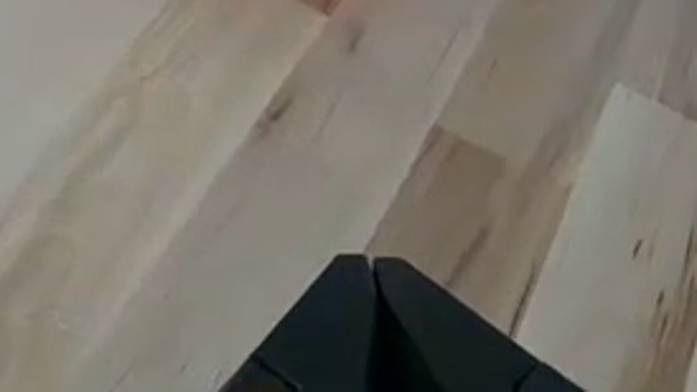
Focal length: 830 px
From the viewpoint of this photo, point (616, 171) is twenty-four centimetres away.
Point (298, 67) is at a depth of twenty-four centimetres.
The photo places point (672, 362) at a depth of twenty-one centimetres.
